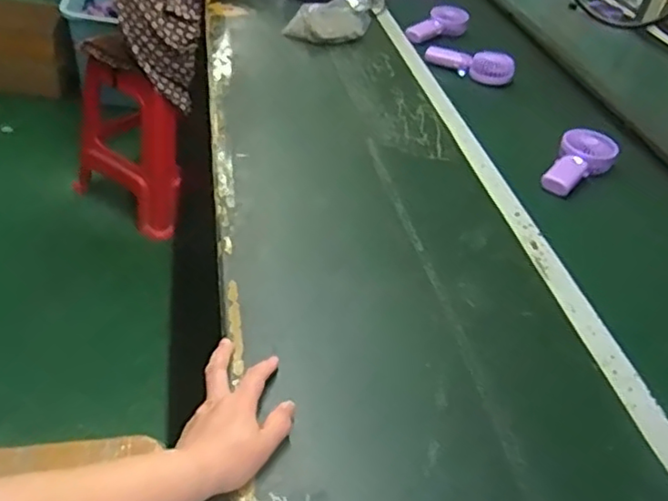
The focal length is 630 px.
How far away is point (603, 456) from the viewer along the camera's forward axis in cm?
56.8

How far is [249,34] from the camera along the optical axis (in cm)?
129.1

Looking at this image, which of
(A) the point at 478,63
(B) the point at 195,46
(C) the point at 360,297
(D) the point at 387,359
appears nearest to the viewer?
(D) the point at 387,359

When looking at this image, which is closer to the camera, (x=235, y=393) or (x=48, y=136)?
(x=235, y=393)

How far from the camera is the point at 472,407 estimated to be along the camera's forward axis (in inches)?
23.47

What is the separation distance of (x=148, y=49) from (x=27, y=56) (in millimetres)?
971

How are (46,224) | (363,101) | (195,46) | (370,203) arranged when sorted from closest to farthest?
(370,203) → (363,101) → (195,46) → (46,224)

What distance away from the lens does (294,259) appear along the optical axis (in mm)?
749

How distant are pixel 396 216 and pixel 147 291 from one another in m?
1.048

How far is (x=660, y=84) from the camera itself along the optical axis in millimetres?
1531

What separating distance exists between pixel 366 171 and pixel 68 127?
164.9 centimetres

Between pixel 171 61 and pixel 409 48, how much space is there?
0.601 m

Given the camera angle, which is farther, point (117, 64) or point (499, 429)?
point (117, 64)

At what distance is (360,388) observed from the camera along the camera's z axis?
2.002 feet

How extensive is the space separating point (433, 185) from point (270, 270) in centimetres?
29.4

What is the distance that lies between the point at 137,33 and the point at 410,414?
1252mm

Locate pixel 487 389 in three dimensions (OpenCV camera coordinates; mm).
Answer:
(151, 136, 615)

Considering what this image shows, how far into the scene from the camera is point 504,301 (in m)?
0.727

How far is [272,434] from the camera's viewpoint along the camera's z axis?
1.733ft

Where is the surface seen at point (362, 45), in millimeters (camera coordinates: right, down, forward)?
(58, -419, 1277)

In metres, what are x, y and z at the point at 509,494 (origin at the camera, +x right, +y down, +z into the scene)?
(0.149, 0.207, 0.533)

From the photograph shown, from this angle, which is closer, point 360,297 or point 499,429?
point 499,429

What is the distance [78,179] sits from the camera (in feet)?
6.352
